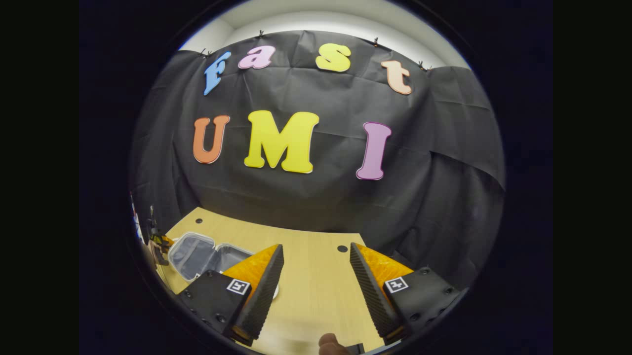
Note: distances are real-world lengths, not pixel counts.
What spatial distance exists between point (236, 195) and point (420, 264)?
4.226 feet

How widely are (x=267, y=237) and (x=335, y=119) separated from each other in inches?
28.54

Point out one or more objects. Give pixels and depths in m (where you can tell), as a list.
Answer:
- suitcase (204, 256)
- desk (316, 291): 0.485 m

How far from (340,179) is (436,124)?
74.9 cm

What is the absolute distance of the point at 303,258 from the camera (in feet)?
2.176

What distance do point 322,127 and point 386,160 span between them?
0.367 metres

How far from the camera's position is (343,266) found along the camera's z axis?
0.650 m

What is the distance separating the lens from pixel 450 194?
709 millimetres

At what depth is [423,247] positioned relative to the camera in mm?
849

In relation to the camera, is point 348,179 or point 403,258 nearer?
point 348,179

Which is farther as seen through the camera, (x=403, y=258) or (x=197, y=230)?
(x=403, y=258)

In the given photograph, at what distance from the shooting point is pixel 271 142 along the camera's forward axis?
69.4cm

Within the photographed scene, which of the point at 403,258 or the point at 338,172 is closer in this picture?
the point at 338,172

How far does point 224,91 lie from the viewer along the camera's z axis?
623 mm

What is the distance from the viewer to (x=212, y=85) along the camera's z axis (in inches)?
23.59

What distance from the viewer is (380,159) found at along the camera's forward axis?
727 millimetres

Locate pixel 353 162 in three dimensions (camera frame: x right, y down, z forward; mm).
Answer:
(184, -153, 719)

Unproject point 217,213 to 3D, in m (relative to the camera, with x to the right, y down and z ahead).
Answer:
(-0.578, 0.146, 0.833)
